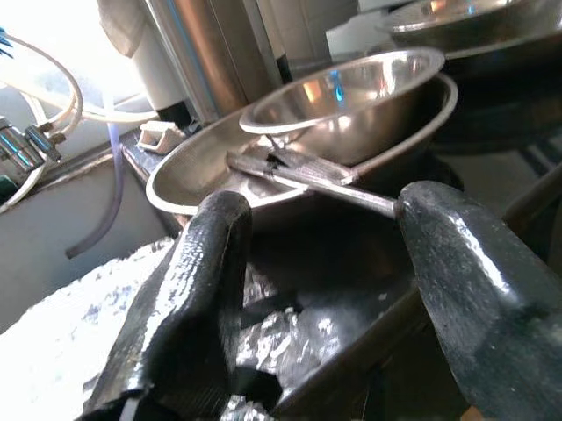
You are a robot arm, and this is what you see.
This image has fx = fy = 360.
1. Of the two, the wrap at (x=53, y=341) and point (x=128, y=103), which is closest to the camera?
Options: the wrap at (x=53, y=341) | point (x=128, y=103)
the wrap at (x=53, y=341)
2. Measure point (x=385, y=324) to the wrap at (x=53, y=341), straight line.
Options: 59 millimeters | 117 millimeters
117 millimeters
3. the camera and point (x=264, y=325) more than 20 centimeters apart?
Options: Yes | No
No
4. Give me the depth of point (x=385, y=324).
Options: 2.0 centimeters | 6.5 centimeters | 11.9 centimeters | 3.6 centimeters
11.9 centimeters
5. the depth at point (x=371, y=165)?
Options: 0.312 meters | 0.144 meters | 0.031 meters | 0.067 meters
0.144 meters
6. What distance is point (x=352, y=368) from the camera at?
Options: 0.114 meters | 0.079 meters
0.114 meters
